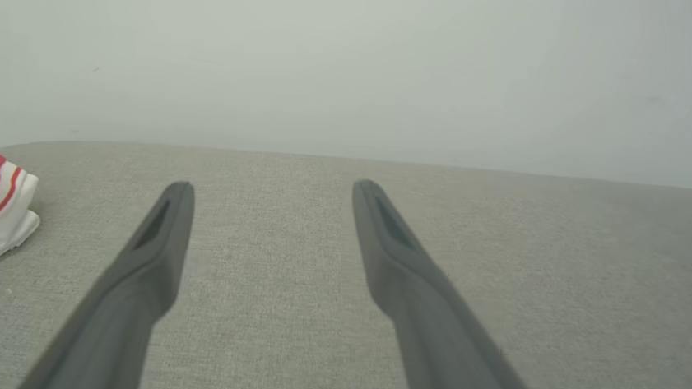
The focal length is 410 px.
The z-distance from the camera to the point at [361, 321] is 10.6 inches.
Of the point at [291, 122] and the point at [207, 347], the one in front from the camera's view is the point at [207, 347].
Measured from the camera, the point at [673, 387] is 10.5 inches away.
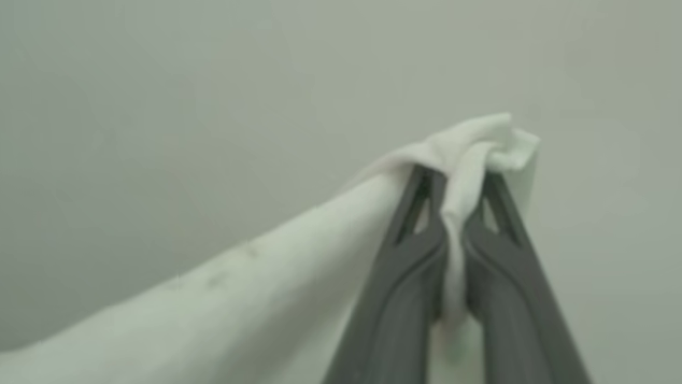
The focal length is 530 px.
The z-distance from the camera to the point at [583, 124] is 18.3 inches.
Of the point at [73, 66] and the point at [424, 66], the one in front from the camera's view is the point at [424, 66].
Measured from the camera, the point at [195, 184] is 24.4 inches away.
